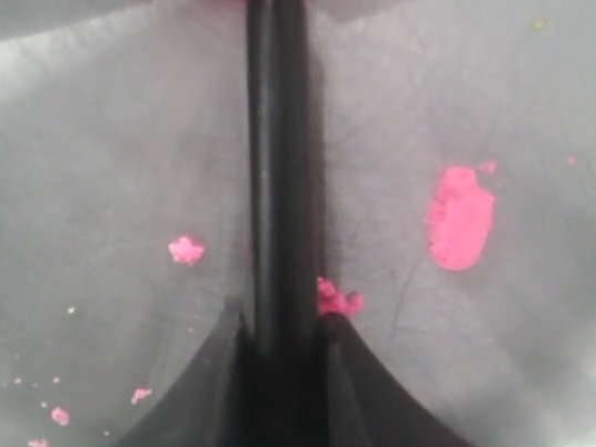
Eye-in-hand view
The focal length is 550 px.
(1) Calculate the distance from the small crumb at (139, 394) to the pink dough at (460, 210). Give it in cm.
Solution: around 8.2 cm
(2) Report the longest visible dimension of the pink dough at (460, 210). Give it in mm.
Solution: around 21 mm
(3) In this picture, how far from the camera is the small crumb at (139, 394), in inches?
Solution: around 4.9 in
